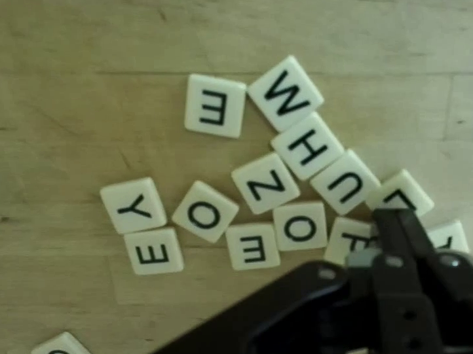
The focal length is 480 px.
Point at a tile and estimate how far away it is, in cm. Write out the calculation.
Position in the image: (287, 97)
Edges: (268, 71), (302, 118)
Apparent size = sqrt((302 - 268)^2 + (118 - 71)^2) = 58 px
Physical size ≈ 1.8 cm
Depth = focal length * physical size / apparent size = 480 * 1.8 / 58 = 14.9 cm
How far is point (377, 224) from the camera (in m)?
0.16
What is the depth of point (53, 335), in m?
0.20
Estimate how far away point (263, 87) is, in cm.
15.4
